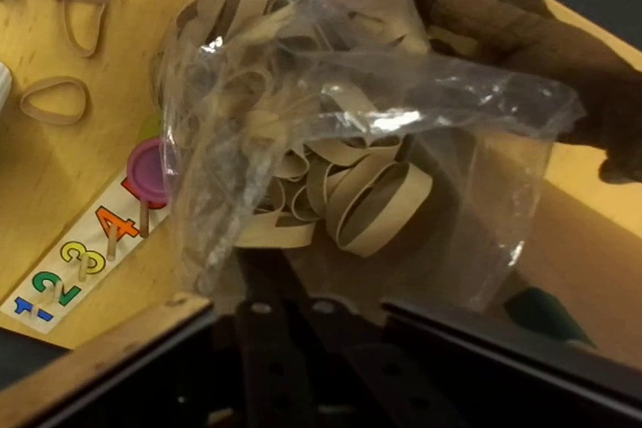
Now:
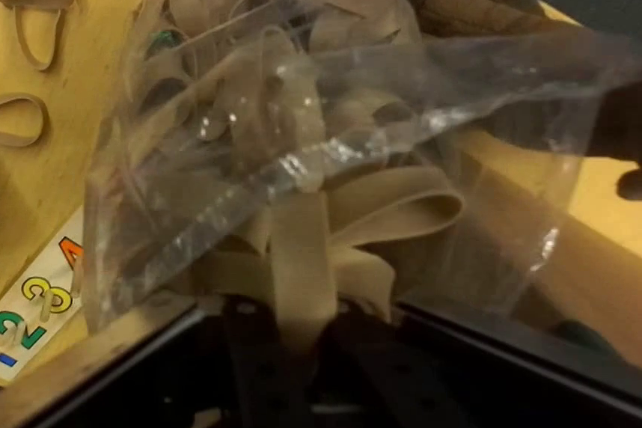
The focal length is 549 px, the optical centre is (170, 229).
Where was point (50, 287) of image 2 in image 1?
[86, 251]
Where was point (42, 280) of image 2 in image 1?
[79, 245]
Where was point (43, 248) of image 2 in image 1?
[80, 215]
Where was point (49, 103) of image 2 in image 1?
[90, 86]
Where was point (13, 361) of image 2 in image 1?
[50, 316]
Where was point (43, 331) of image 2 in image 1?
[78, 290]
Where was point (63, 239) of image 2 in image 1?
[99, 208]
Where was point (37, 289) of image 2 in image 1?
[74, 252]
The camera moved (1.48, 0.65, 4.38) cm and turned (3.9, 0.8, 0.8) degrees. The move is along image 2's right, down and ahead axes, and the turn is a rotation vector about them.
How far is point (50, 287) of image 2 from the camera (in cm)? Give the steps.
Match in image 1: (86, 251)
Lens distortion: small
Corrected for the turn = (86, 251) rotated by (-3.9, -0.8, -0.8) degrees = (78, 290)
Shift in x = 78 − 50 = 28 px
Pixels from centre = 78 − 170 = -92 px
Depth = (focal length × move right − pixels from centre × move ahead) ÷ shift = (549 × 1.48 − (-92) × 4.38) ÷ 28 = (812.52 − (-402.96)) ÷ 28 = 1215.48 ÷ 28 = 43.4 cm
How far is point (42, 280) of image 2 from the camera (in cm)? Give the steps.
Match in image 1: (79, 245)
Lens distortion: small
Corrected for the turn = (79, 245) rotated by (-3.9, -0.8, -0.8) degrees = (71, 284)
Shift in x = 71 − 42 = 29 px
Pixels from centre = 71 − 170 = -99 px
Depth = (focal length × move right − pixels from centre × move ahead) ÷ shift = (549 × 1.48 − (-99) × 4.38) ÷ 29 = (812.52 − (-433.62)) ÷ 29 = 1246.14 ÷ 29 = 43.0 cm
